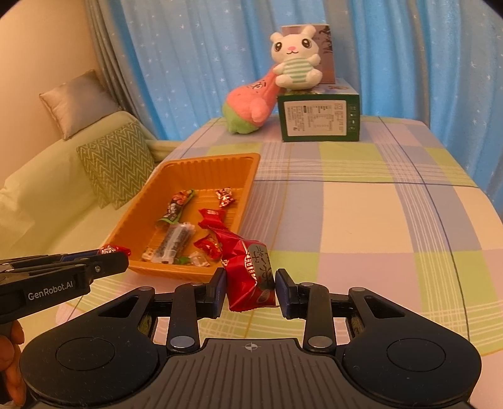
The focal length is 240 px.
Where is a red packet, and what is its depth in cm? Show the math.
Location: (245, 259)
Edges: (240, 236), (254, 308)
Apparent size = √((254 - 240)² + (308 - 236)²) = 73 px
Actual size ≈ 4.4 cm
Depth = focal length × actual size / apparent size = 240 × 4.4 / 73 = 14.5 cm
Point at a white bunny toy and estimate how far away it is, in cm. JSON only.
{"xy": [295, 56], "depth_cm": 47.1}
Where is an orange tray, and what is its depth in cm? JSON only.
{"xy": [208, 173], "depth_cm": 47.3}
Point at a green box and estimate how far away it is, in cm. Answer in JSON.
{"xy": [323, 112], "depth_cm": 51.7}
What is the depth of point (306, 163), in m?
0.497
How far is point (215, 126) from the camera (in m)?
0.785
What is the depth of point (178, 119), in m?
1.298
